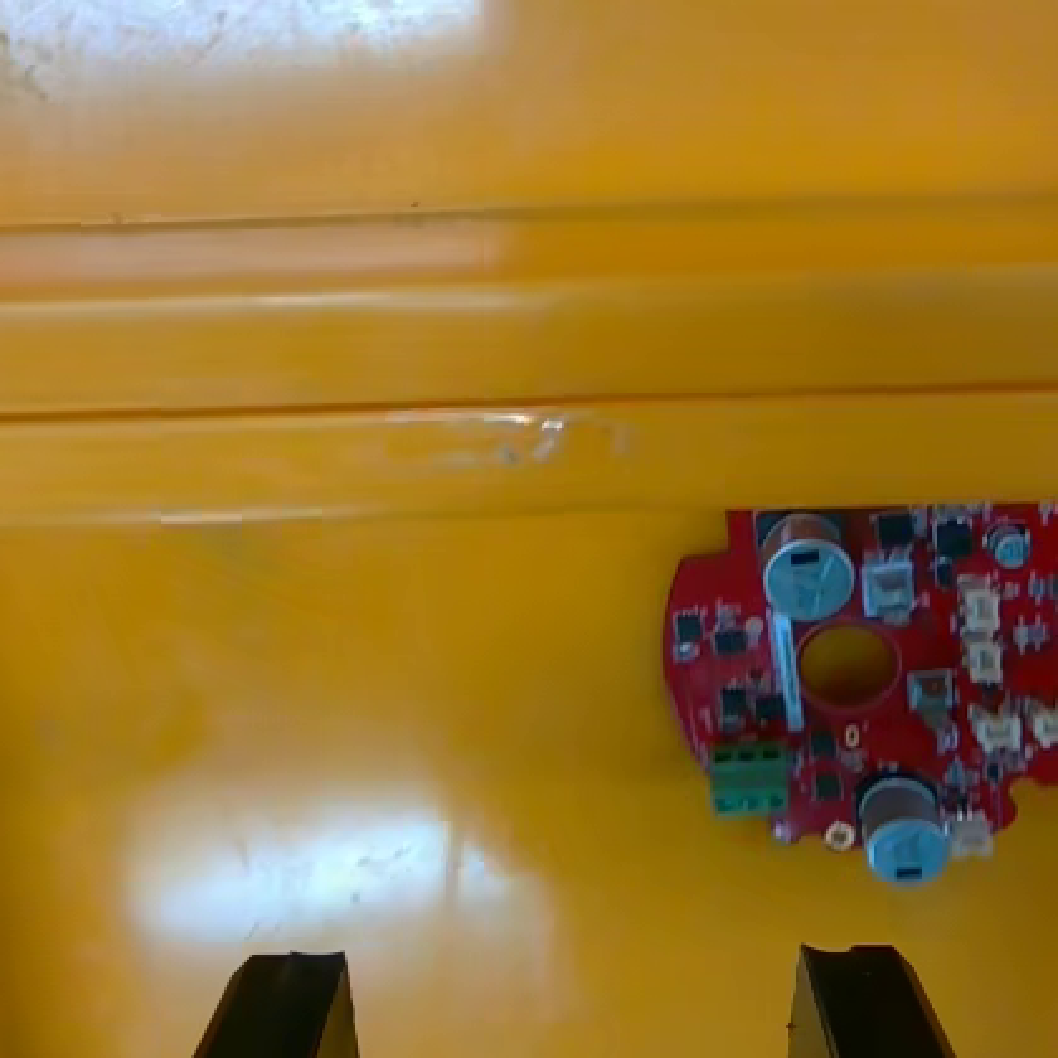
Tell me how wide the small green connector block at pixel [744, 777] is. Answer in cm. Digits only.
1.6
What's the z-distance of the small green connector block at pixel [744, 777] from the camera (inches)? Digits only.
8.0
